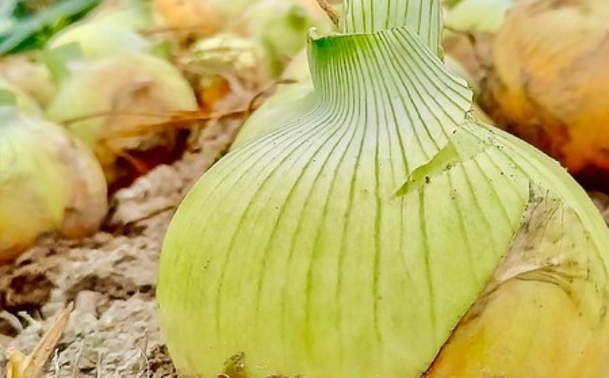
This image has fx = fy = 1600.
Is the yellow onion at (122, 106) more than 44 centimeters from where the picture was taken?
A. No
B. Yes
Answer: B. Yes
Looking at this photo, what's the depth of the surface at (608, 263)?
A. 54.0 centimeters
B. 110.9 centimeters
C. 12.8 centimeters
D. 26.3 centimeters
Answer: A. 54.0 centimeters
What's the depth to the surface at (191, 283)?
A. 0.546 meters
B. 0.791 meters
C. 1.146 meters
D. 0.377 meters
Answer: A. 0.546 meters
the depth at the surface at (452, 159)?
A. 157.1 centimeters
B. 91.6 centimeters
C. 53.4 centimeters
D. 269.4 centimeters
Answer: C. 53.4 centimeters
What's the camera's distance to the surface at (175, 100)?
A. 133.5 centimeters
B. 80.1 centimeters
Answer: B. 80.1 centimeters
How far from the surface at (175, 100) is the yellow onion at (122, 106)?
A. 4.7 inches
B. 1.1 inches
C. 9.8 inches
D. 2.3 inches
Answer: B. 1.1 inches
